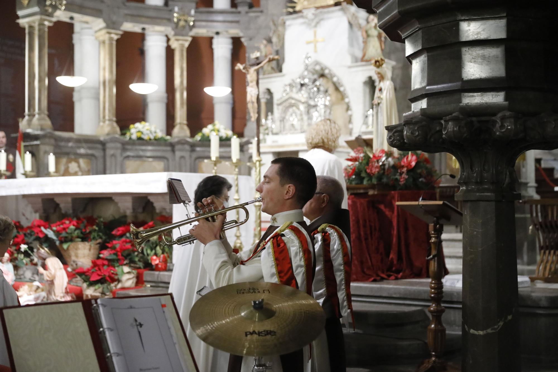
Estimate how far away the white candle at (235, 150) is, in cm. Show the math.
Opposite edges: (235, 135), (235, 162)
Real size ≈ 27.1 cm
Size in the image = 162 - 135 = 27 px
Focal length ≈ 620 px
Depth = focal length · real size / size in the image = 620 · 27.1 / 27 = 622.3 cm
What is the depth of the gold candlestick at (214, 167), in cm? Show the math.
Opposite edges: (215, 157), (215, 174)
Real size ≈ 17.4 cm
Size in the image = 174 - 157 = 17 px
Depth = focal length · real size / size in the image = 620 · 17.4 / 17 = 634.6 cm
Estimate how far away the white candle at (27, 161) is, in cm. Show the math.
Opposite edges: (27, 151), (27, 172)
Real size ≈ 32.6 cm
Size in the image = 172 - 151 = 21 px
Depth = focal length · real size / size in the image = 620 · 32.6 / 21 = 962.5 cm
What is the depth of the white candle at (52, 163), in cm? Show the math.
Opposite edges: (51, 152), (51, 174)
Real size ≈ 35.1 cm
Size in the image = 174 - 152 = 22 px
Depth = focal length · real size / size in the image = 620 · 35.1 / 22 = 989.2 cm
